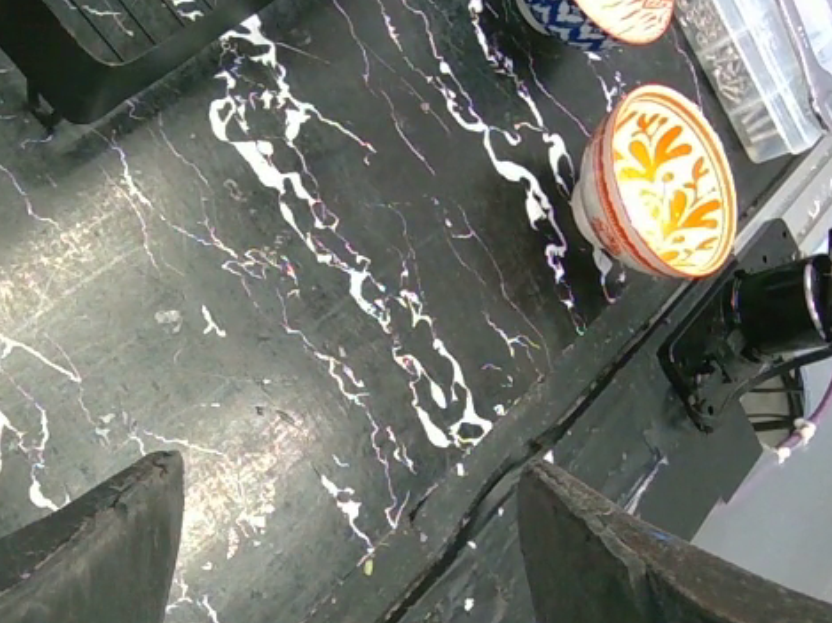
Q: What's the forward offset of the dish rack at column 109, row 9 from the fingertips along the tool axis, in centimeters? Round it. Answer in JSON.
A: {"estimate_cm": 26}
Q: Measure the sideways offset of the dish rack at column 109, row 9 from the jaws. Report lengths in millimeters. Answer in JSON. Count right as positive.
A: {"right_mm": -108}
